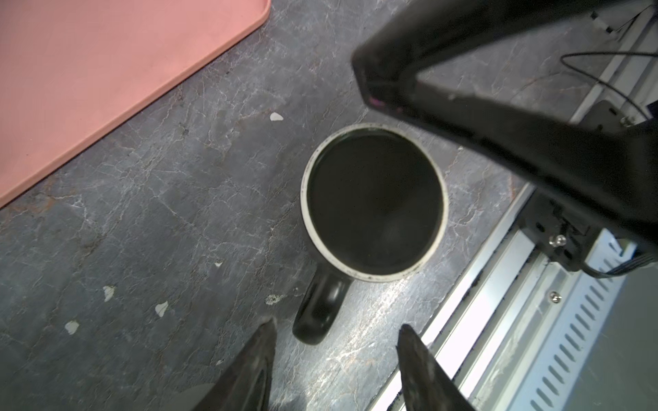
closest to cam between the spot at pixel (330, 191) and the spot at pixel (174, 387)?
The spot at pixel (330, 191)
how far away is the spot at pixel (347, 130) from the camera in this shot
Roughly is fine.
12 cm
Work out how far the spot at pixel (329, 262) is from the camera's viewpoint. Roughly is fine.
11 cm
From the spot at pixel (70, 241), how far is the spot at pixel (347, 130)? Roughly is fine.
23 cm
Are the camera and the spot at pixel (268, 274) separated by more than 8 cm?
Yes
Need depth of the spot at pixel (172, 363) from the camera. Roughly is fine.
17 cm
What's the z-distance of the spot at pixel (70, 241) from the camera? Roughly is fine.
18 cm
